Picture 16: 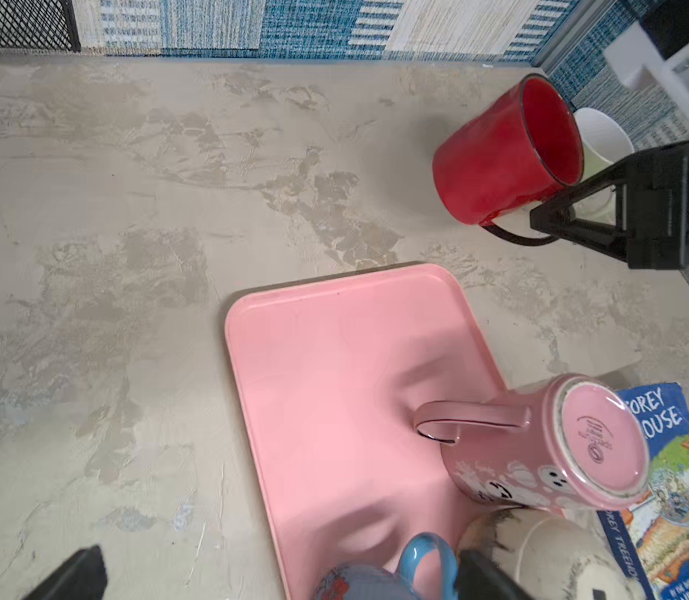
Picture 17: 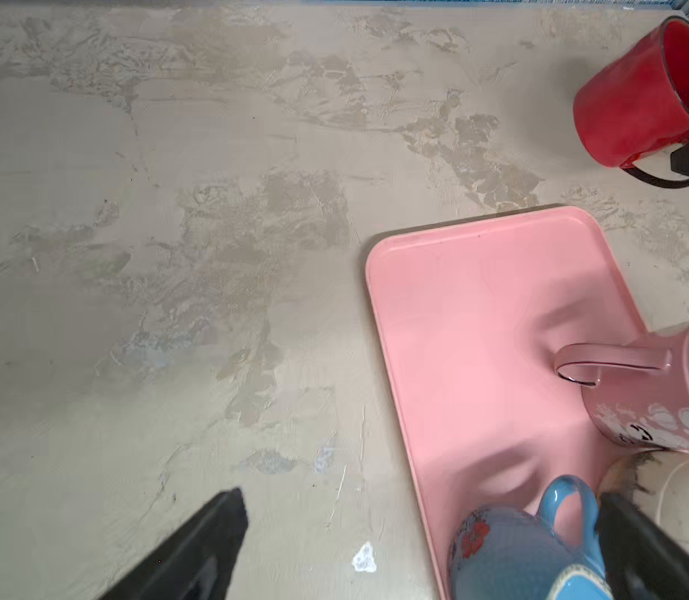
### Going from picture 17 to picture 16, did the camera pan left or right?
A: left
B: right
B

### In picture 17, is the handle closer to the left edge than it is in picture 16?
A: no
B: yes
A

